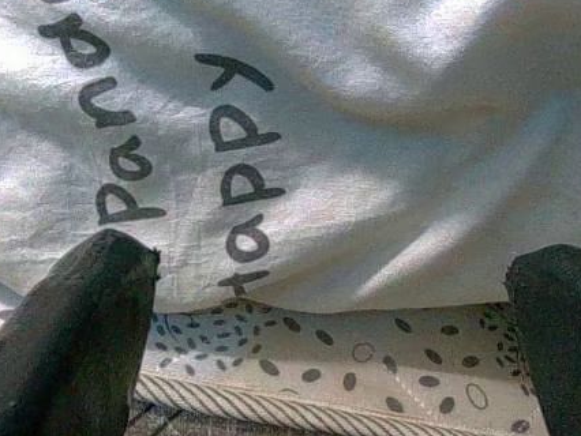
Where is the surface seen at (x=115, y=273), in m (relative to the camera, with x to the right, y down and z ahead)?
(-0.026, 0.008, 0.082)

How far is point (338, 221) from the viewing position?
0.186m

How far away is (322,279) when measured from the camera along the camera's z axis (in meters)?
0.200

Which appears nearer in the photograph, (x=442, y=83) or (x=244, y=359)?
(x=442, y=83)

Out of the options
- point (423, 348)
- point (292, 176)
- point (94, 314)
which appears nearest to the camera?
point (94, 314)

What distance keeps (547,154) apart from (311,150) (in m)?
0.068

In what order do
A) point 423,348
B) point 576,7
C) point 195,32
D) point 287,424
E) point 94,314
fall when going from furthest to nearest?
point 423,348
point 287,424
point 195,32
point 576,7
point 94,314

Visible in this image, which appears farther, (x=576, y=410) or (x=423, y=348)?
(x=423, y=348)

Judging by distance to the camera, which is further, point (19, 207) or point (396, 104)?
point (19, 207)

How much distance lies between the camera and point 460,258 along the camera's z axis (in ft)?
0.624

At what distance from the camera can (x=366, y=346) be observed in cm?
23.9

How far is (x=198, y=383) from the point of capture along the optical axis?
0.212 meters

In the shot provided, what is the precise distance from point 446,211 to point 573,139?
0.139ft

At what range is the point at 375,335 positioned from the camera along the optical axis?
24.4cm

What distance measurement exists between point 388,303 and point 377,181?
0.187 ft

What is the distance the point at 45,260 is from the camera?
0.193 m

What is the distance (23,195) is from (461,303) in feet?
0.526

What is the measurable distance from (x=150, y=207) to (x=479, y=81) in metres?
0.109

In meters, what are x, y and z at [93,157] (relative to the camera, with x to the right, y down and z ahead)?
(-0.063, -0.019, 0.178)

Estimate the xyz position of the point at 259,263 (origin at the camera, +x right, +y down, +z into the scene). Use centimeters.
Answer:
(-1.1, 1.6, 19.3)

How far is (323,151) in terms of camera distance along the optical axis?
0.574ft

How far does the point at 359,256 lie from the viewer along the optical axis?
194 millimetres
